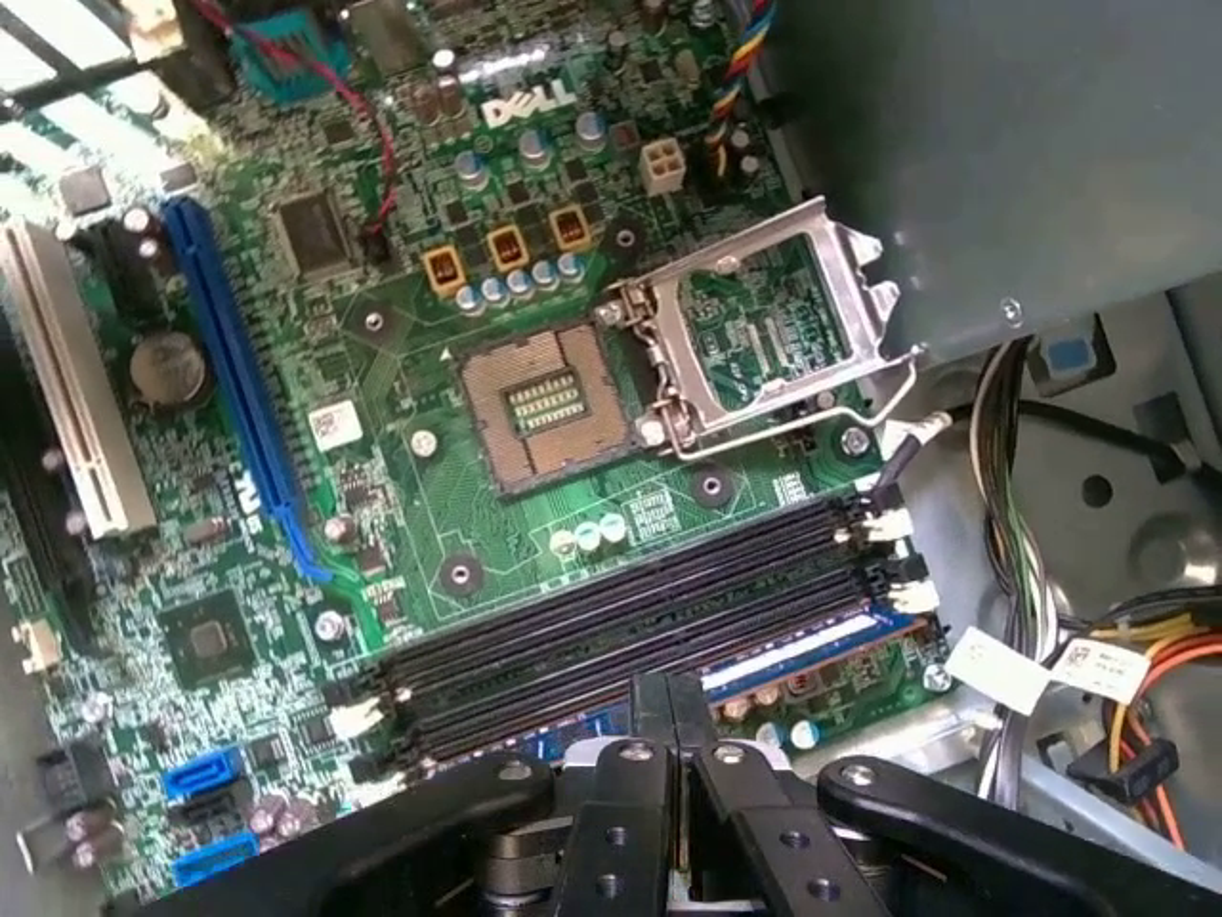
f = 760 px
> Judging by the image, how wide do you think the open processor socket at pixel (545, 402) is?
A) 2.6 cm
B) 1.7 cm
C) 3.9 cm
C
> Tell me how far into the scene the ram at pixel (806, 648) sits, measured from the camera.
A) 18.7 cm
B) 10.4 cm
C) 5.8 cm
A
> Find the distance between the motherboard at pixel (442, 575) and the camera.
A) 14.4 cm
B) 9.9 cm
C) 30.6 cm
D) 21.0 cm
D
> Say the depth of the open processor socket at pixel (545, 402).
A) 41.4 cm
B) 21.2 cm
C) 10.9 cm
B
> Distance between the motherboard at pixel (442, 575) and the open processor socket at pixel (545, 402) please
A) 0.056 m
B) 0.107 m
A
